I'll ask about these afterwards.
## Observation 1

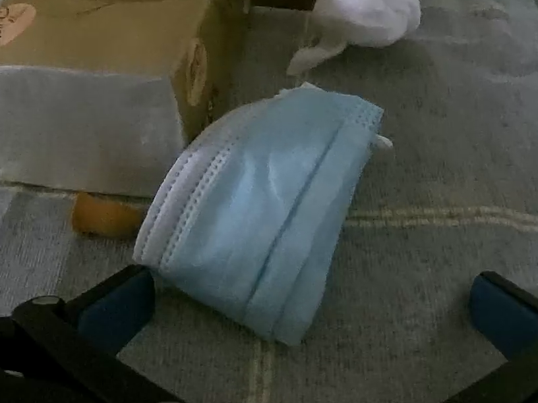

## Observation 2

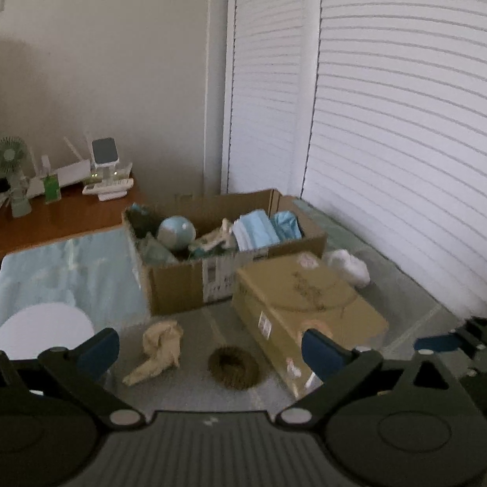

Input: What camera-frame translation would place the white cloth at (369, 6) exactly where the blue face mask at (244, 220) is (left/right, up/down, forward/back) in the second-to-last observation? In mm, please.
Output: 43 mm to the left, 84 mm down and 67 mm back.
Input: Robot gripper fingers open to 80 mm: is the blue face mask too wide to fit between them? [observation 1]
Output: No.
